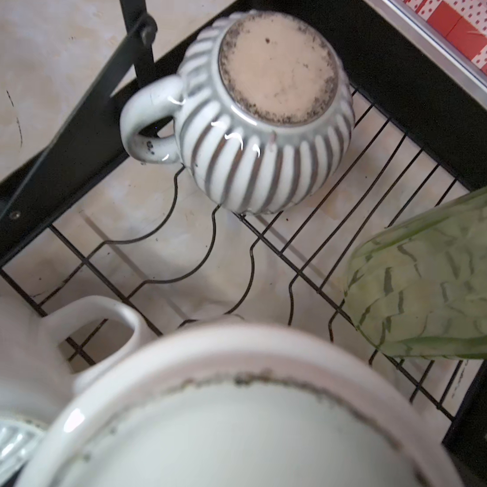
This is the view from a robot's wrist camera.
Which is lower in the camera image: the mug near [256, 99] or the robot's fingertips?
the robot's fingertips
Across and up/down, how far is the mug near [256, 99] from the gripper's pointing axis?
right: 0.9 cm; up: 8.8 cm
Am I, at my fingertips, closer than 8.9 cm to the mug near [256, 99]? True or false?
false
